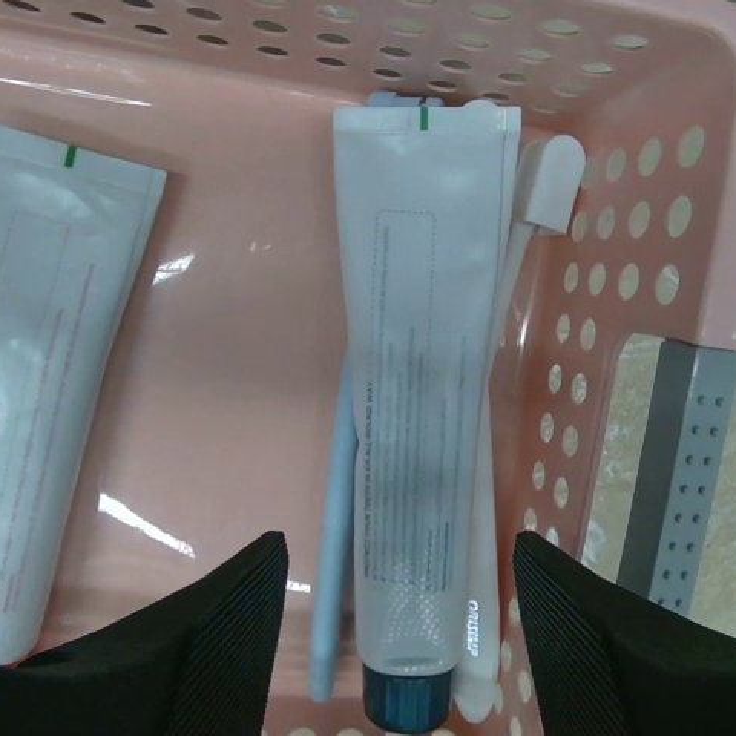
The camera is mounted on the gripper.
Tell me the along-axis distance from the gripper's tips to the basket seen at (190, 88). Report lengths in inches. Roughly is fine. Leave out the unit.

4

Looking at the gripper, is the basket off to its left or its right?

left

how much distance between gripper fingers and the tube seen at (59, 203)
Report lengths in inches. Roughly is fine. Leave out the unit.

5

